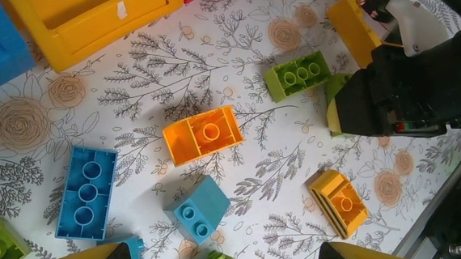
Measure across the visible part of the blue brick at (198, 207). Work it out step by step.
Real span ~ 3.3 cm
Edge pixels: (187, 193), (215, 228)
Span in pixels = sqrt((215 - 187)**2 + (228 - 193)**2) = 45 px
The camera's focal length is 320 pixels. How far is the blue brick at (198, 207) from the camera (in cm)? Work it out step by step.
Depth = focal length * real span / span in pixels = 320 * 3.3 / 45 = 23.5 cm
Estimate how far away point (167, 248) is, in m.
0.254
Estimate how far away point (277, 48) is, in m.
0.328
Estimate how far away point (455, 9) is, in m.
0.171
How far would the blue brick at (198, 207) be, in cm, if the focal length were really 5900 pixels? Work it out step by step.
Depth = focal length * real span / span in pixels = 5900 * 3.3 / 45 = 432.7 cm
